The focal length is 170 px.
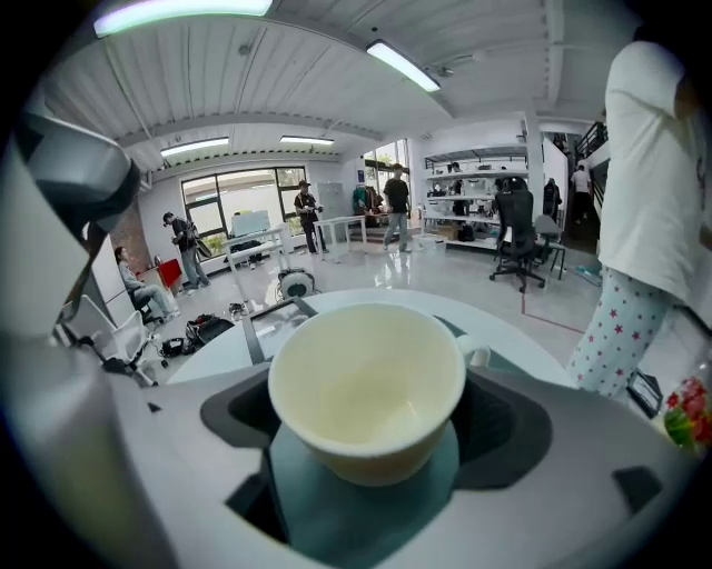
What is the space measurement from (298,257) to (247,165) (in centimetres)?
289.1

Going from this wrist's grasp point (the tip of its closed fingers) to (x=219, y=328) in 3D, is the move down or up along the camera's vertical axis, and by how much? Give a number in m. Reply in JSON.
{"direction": "down", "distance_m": 0.343}

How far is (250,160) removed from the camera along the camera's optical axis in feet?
10.636

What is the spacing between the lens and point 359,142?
385.1cm

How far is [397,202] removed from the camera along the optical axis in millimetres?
2765

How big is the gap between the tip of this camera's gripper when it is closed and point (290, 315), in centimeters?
20.1

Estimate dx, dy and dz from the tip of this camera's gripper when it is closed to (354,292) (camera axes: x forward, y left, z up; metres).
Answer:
(0.242, 0.006, 0.035)

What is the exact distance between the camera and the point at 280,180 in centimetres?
409.2

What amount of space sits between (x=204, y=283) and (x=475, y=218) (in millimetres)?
5384

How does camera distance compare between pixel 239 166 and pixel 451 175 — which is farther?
pixel 239 166

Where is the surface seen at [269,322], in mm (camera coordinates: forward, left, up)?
(256, 150, -64)

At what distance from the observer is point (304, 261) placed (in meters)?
3.387

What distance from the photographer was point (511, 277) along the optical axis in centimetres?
167.0

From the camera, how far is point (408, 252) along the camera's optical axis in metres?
3.073

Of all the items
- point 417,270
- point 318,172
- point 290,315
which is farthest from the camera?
point 318,172

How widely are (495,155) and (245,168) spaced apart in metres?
5.540

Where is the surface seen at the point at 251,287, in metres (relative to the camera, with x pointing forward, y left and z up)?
(2.376, 1.695, -0.052)

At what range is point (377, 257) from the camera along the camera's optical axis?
10.052ft

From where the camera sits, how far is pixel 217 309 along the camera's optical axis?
5.954ft

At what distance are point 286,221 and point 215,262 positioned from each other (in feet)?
7.362

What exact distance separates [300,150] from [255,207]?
80.29 inches

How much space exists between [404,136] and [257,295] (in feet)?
14.977

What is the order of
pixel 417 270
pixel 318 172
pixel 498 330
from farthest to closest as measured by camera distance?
1. pixel 318 172
2. pixel 417 270
3. pixel 498 330

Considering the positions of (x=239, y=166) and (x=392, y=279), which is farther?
(x=239, y=166)

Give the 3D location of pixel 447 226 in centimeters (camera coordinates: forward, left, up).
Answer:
(283.7, -161.9, 107.5)

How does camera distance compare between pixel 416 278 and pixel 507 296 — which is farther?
pixel 416 278

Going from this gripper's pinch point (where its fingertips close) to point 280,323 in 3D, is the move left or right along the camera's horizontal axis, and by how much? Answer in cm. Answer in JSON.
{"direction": "left", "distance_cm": 12.0}
